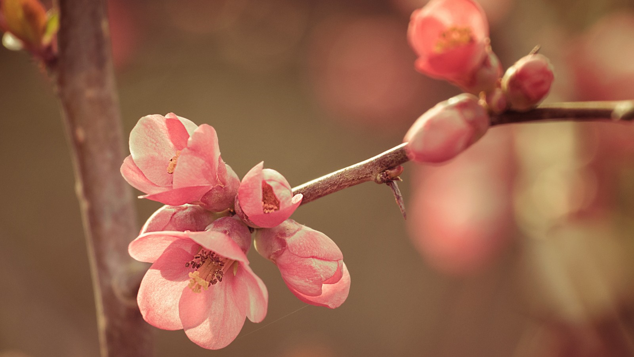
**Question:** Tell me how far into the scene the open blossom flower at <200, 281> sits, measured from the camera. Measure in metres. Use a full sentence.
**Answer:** Looking through the camera, the open blossom flower at <200, 281> is about 0.116 m away.

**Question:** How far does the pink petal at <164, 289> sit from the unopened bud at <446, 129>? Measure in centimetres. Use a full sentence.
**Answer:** The real-world distance between the unopened bud at <446, 129> and the pink petal at <164, 289> is approximately 7.7 cm.

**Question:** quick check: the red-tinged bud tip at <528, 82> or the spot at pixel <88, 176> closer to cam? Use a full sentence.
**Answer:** Between the red-tinged bud tip at <528, 82> and the spot at pixel <88, 176>, the one closer to the camera is the red-tinged bud tip at <528, 82>.

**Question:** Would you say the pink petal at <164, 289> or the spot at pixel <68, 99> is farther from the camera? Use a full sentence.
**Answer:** Of the two, the pink petal at <164, 289> and the spot at pixel <68, 99>, the farther is the spot at pixel <68, 99>.

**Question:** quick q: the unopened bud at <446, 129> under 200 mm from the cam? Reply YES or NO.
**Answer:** YES

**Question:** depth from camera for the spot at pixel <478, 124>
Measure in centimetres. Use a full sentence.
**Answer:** From the viewpoint of this photo, the spot at pixel <478, 124> is 11.3 cm away.

